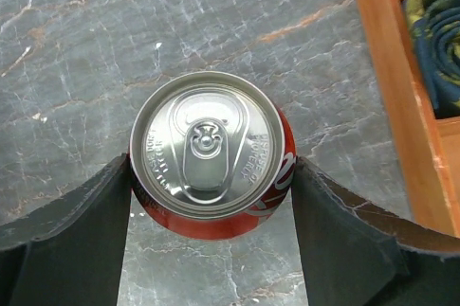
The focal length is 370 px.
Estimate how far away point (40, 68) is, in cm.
29.7
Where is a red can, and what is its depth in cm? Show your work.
Position in the image: (213, 158)
Edges: (213, 72), (213, 239)
Apparent size = 239 − 72 = 167 px
Physical size ≈ 5.9 cm
Distance = focal length × physical size ÷ apparent size = 370 × 5.9 ÷ 167 = 13.1 cm
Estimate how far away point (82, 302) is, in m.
0.089
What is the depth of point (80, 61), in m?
0.295
